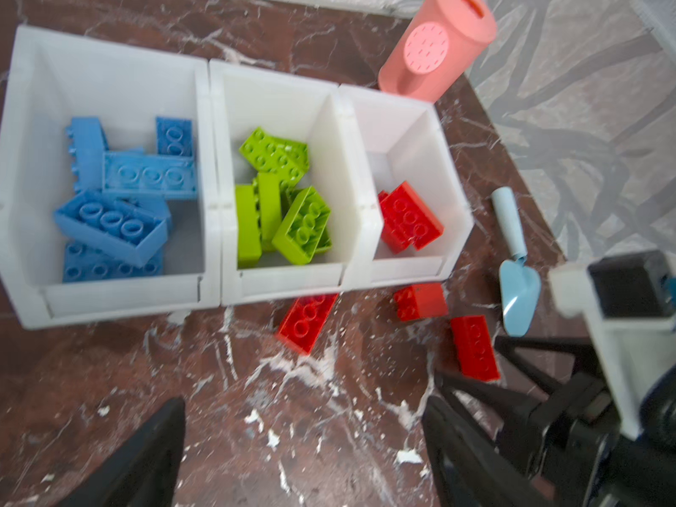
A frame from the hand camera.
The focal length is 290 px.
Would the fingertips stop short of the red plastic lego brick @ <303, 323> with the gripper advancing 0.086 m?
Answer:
yes
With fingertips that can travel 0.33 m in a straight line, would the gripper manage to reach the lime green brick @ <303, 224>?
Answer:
yes
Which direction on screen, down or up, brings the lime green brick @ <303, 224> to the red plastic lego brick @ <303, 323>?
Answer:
down
